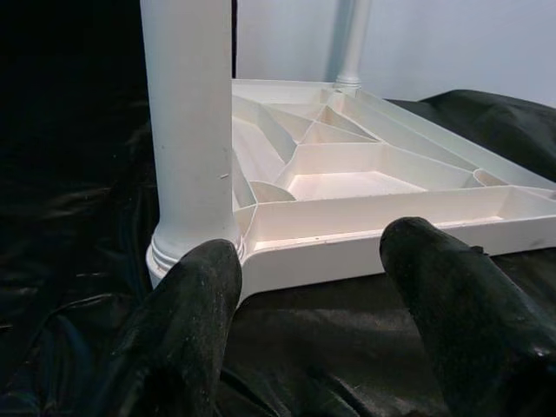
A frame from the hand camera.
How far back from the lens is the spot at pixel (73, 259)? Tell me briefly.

Its depth is about 24.1cm.

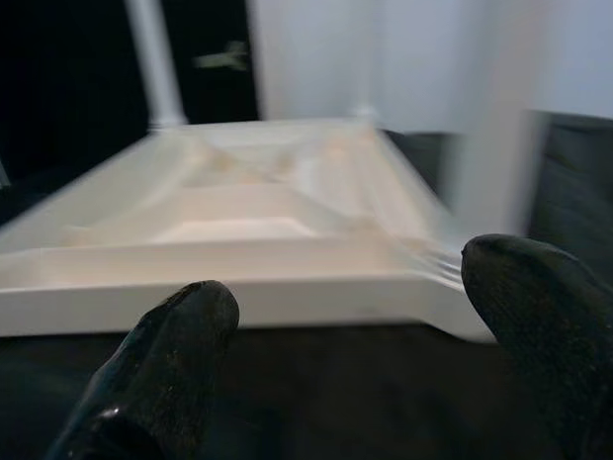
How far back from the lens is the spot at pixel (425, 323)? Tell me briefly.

Its depth is about 22.0cm.

